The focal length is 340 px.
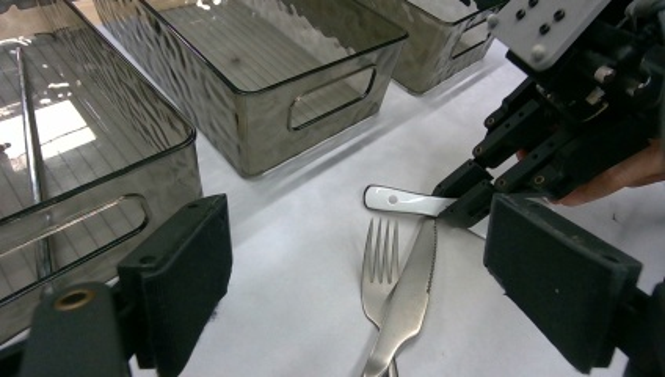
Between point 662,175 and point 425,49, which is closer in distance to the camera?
point 662,175

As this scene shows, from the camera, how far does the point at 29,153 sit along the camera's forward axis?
22.3cm

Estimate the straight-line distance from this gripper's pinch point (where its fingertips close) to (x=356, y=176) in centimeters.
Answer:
15.3

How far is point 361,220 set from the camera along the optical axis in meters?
0.24

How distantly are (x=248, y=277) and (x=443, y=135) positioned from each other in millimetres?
214

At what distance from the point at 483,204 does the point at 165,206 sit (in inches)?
7.64

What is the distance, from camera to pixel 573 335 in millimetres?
70

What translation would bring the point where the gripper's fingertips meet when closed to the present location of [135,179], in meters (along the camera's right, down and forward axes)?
(-0.097, -0.011, 0.036)

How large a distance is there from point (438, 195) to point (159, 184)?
183mm

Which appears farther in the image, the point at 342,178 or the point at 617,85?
the point at 342,178

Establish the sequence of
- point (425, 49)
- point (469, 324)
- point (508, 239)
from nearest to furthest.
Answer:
point (508, 239)
point (469, 324)
point (425, 49)

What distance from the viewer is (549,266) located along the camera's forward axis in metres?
0.07

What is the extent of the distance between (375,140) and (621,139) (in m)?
0.17

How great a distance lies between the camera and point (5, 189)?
0.21 meters

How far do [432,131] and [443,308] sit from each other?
16.7 centimetres

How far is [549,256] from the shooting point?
0.244ft

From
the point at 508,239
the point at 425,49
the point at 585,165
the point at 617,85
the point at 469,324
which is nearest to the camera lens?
the point at 508,239

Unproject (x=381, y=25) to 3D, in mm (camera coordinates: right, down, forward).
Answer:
(40, -131, 274)

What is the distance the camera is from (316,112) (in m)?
0.29

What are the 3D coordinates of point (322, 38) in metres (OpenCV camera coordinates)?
(-0.010, -0.147, 0.331)

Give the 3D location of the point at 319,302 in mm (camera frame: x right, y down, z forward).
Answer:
(-8, 67, 200)

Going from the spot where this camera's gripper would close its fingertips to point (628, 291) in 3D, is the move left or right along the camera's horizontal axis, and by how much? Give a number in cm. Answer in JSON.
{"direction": "right", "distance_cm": 4.5}

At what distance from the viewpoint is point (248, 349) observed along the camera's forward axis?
178mm

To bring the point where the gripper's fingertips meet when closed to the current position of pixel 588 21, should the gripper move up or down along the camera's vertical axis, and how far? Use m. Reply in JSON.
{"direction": "up", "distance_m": 0.079}

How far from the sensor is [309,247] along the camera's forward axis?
221 millimetres

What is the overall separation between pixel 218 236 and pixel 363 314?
0.14 meters
